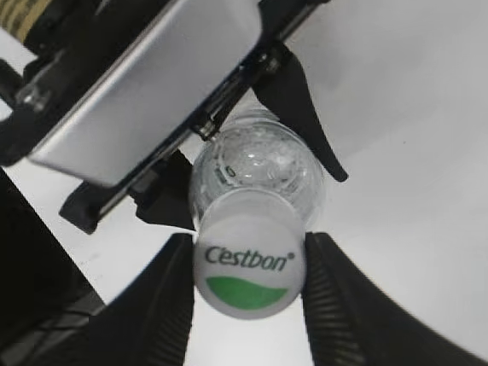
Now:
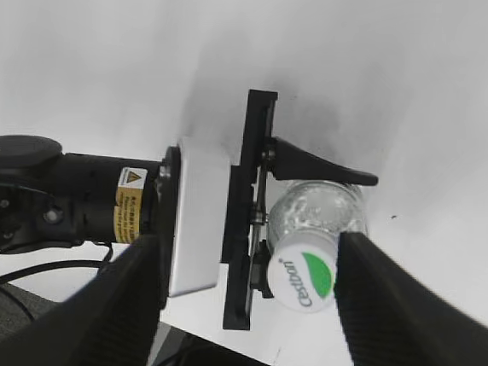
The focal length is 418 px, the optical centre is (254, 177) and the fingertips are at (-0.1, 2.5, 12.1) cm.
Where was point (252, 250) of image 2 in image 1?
[162, 154]
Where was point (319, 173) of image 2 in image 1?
[303, 126]
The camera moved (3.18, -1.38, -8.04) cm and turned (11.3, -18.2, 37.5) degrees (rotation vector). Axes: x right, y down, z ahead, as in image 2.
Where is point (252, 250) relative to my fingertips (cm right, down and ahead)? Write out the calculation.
In image 1: (162, 154)
Lens distortion: small
Corrected for the turn = (162, 154) rotated by (-11.3, 18.2, -37.5) degrees = (319, 250)
Disparity in x = 319 - 252 = 67 px
Pixels from centre = 319 - 254 = 65 px
Depth = (focal length × move right - pixels from centre × move ahead) / disparity = (418 × 3.18 - 65 × (-8.04)) / 67 = (1329.24 - (-522.6)) / 67 = 1851.84 / 67 = 27.6 cm
Right of the camera = (x - centre x) × depth / focal length = (252 - 254) × 27.6 / 418 = -0.1 cm
Down from the camera = (y - centre y) × depth / focal length = (250 - 177) × 27.6 / 418 = 4.8 cm
From the fingertips = (right, down, depth) - fingertips = (-0.1, 4.8, 27.6) - (-0.1, 2.5, 12.1) = (0.0, 2.3, 15.5) cm
Is that point where the fingertips would close? no
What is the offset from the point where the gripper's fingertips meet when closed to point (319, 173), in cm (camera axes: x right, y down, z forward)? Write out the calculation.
In image 1: (303, 126)
Lens distortion: small
Corrected for the turn = (303, 126) rotated by (-11.3, 18.2, -37.5) degrees = (418, 138)
Disparity in x = 418 - 319 = 99 px
Pixels from centre = 418 - 254 = 164 px
Depth = (focal length × move right - pixels from centre × move ahead) / disparity = (418 × 3.18 - 164 × (-8.04)) / 99 = (1329.24 - (-1318.56)) / 99 = 2647.8 / 99 = 26.7 cm
Right of the camera = (x - centre x) × depth / focal length = (319 - 254) × 26.7 / 418 = 4.2 cm
Down from the camera = (y - centre y) × depth / focal length = (173 - 177) × 26.7 / 418 = -0.3 cm
From the fingertips = (right, down, depth) - fingertips = (4.2, -0.3, 26.7) - (-0.1, 2.5, 12.1) = (4.3, -2.8, 14.6) cm
Is that point where the fingertips would close? no
